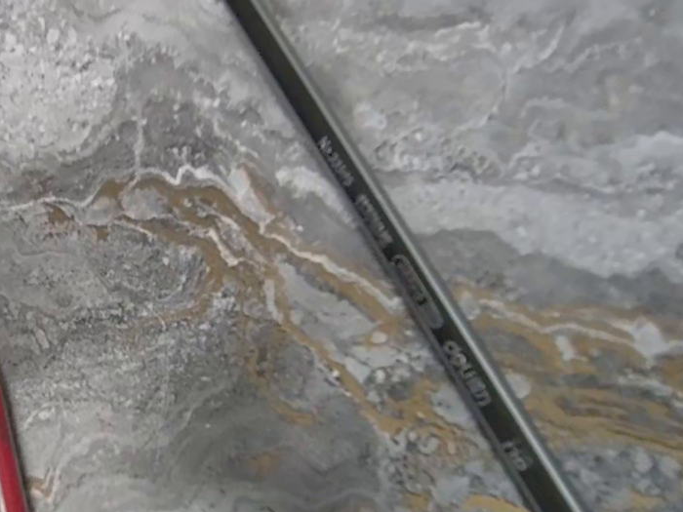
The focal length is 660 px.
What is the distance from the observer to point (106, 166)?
6.20 inches

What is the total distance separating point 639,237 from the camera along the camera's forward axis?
0.152m

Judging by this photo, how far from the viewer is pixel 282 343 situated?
14.7 centimetres

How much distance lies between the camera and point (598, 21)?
162 mm

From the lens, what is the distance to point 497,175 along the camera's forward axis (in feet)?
0.509

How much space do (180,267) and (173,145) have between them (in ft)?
0.093

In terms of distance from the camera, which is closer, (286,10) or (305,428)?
(305,428)

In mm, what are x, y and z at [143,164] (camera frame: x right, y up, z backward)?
(-47, 21, -157)

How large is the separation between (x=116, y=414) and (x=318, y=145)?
0.237ft

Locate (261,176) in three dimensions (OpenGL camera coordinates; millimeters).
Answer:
(-19, 17, -156)

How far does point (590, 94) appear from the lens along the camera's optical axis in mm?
158

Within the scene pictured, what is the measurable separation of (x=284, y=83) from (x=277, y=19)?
0.051 feet

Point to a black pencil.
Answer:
(386, 234)

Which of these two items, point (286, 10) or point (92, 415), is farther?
point (286, 10)

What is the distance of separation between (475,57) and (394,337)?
2.24 inches

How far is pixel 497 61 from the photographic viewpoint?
0.161 meters

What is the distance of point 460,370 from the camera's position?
146mm
